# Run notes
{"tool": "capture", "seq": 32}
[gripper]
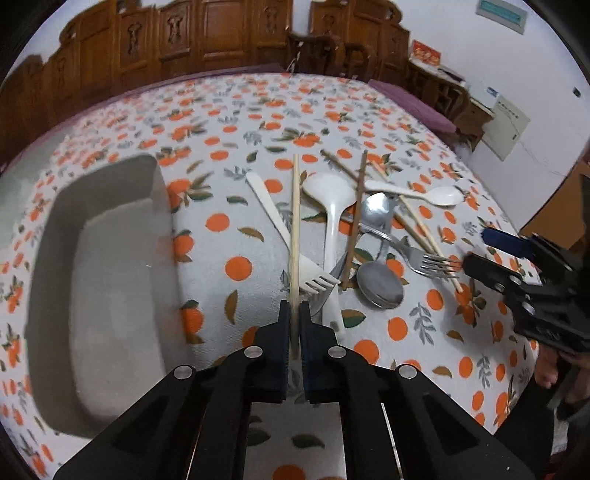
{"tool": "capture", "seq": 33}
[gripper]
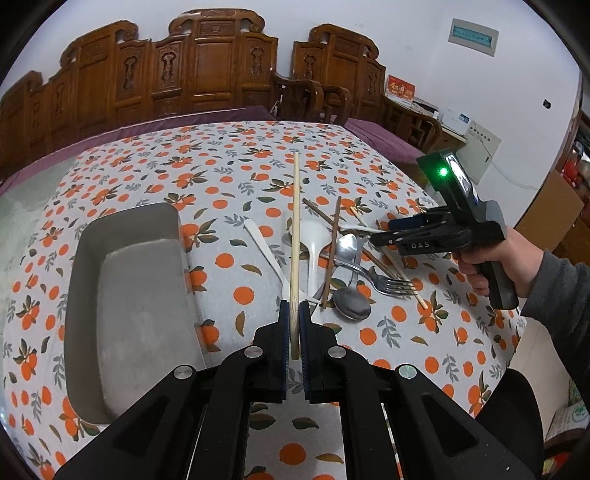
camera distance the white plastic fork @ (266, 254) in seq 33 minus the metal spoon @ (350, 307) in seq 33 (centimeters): 4.0
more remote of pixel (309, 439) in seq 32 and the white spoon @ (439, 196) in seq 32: white spoon @ (439, 196) in seq 32
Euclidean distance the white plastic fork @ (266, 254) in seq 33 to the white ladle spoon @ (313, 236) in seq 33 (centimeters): 6.1
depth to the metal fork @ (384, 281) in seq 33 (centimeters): 26.5
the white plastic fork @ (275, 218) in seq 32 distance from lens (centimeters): 19.7
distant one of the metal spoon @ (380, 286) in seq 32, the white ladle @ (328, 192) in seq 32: white ladle
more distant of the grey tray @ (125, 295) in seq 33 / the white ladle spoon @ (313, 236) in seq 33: white ladle spoon
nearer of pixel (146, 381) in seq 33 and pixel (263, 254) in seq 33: pixel (146, 381) in seq 33
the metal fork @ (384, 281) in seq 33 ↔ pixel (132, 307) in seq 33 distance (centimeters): 28.8
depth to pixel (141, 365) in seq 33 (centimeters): 14.9
